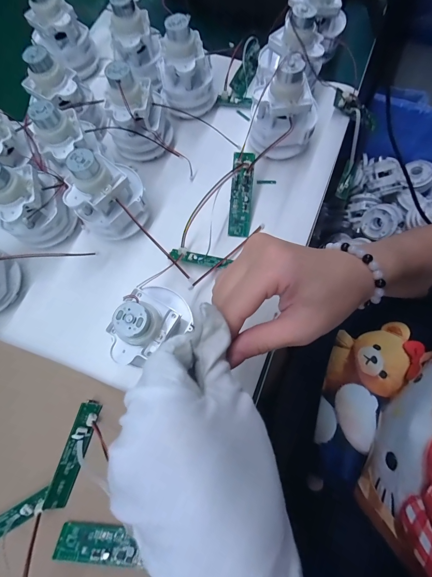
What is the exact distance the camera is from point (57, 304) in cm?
27.8

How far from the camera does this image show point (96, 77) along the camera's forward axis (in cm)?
37.3

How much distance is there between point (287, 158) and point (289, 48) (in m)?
0.103

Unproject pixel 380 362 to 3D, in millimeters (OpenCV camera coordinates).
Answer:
(180, 81, 298)

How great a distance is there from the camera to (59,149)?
260 millimetres

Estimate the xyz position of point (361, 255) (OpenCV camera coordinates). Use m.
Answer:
(0.093, -0.021, 0.174)

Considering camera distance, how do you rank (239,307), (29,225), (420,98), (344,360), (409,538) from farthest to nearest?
(420,98), (344,360), (29,225), (409,538), (239,307)

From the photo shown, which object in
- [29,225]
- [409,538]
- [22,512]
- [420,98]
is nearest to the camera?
[409,538]

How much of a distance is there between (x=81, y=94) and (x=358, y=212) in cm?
58.2

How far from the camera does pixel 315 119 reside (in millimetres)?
289

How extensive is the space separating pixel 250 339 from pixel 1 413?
36.0 centimetres

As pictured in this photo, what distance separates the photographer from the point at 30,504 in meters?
0.222

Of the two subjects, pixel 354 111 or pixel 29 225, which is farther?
pixel 354 111

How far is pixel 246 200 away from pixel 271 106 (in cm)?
9.2

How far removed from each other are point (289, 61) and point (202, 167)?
0.125m

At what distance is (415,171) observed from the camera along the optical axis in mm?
636

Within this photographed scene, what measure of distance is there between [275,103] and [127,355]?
0.269 meters

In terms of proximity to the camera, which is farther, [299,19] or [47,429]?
[47,429]

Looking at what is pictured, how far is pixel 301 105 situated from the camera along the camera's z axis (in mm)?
262

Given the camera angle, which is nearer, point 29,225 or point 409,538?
point 409,538

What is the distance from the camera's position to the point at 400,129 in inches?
23.61

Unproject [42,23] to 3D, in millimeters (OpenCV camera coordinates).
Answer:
(-200, -304, 313)

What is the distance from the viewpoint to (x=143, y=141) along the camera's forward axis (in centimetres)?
29.3
